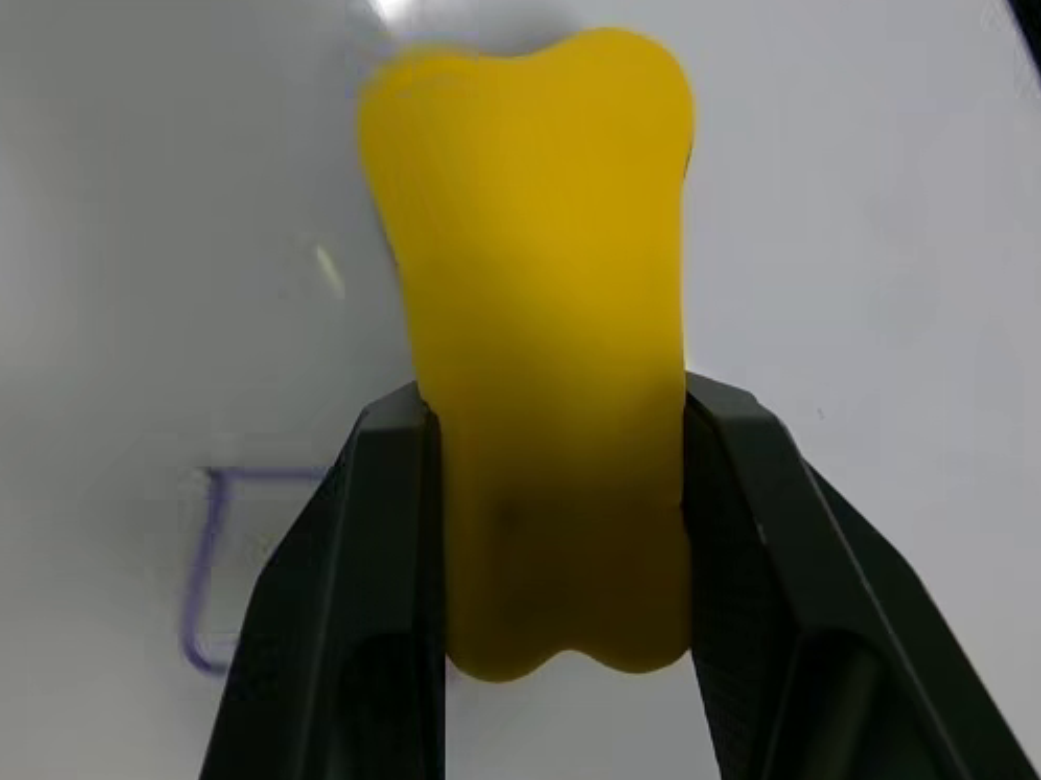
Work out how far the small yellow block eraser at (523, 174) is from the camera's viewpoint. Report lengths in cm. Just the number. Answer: 8.1
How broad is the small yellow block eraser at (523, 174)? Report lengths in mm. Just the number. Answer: 26
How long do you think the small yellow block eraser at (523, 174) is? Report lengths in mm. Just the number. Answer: 59
